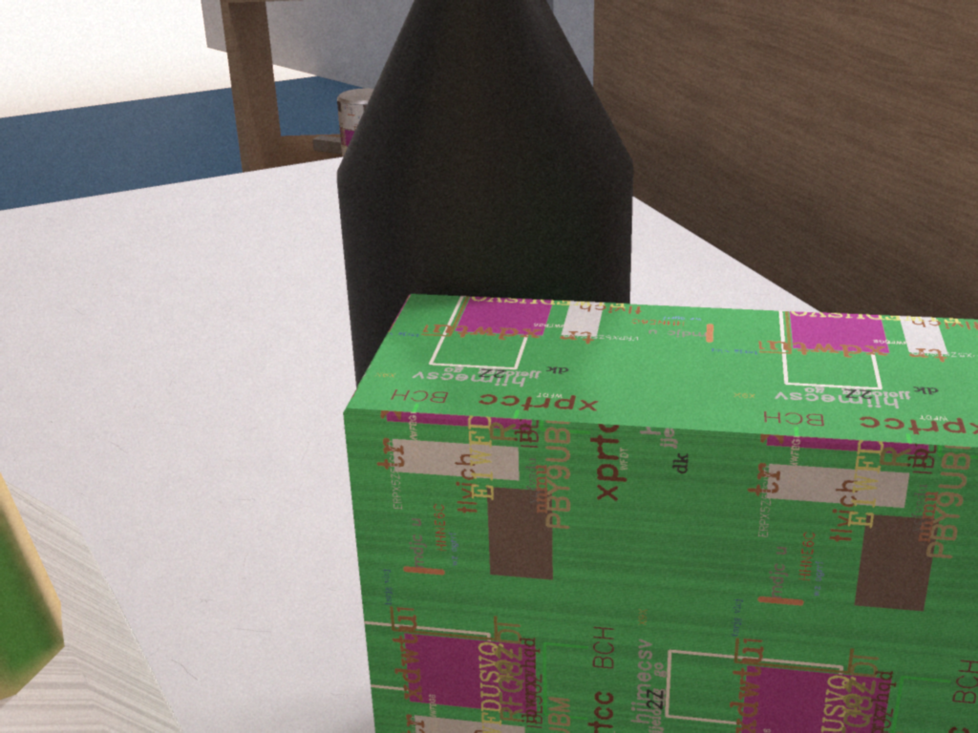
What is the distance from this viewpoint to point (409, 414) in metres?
0.271

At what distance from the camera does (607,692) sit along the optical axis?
0.298m

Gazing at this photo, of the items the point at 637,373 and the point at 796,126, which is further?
the point at 796,126

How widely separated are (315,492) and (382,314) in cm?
29.7

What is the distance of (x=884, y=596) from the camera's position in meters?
0.271

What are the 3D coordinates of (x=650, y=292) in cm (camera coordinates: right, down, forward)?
(11.2, -5.1, 83.6)

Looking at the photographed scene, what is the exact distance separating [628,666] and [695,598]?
0.027 metres

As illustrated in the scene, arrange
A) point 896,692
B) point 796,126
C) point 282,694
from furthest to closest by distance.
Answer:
point 796,126
point 282,694
point 896,692

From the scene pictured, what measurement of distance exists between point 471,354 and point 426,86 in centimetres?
7.9

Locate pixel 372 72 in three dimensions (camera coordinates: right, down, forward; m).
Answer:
(-0.413, -1.049, 4.316)

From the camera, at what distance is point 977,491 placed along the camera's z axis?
0.254 meters

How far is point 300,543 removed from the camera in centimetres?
58.9

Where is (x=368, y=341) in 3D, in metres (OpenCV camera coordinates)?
(-0.036, -0.007, 0.359)

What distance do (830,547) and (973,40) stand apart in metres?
0.569

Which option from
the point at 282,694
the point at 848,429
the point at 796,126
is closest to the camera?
the point at 848,429

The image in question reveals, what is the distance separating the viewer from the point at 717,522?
0.884 ft

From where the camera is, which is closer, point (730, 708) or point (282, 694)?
point (730, 708)

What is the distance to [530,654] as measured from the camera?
297 millimetres

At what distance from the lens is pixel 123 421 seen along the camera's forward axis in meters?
0.700

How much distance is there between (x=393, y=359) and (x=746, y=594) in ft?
0.327

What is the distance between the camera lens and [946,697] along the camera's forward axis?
28.1cm

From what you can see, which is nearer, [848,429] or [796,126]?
[848,429]

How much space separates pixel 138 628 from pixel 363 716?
0.120 meters
